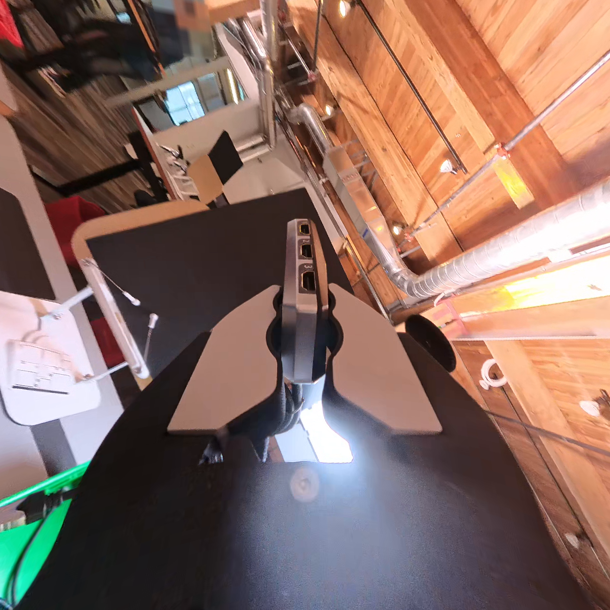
Give me the range from the camera to the spot at 554,6. Around 1.56 m.
Work out how far the spot at 123,186 is from the camera's viewpoint. Around 3.55 m.
How far does the spot at 353,67 sit from the spot at 60,146? Around 3.47 m.
Depth comparison between the spot at 60,146 and the spot at 353,67: which is farther? The spot at 353,67.
Which is farther from the spot the photo was taken from, the spot at 453,204 or the spot at 413,382? The spot at 453,204.
Based on this photo, what's the distance between the spot at 554,6 and the spot at 123,186? Around 4.51 m.
Depth of the spot at 435,165 from the viewer? Around 2.88 m.
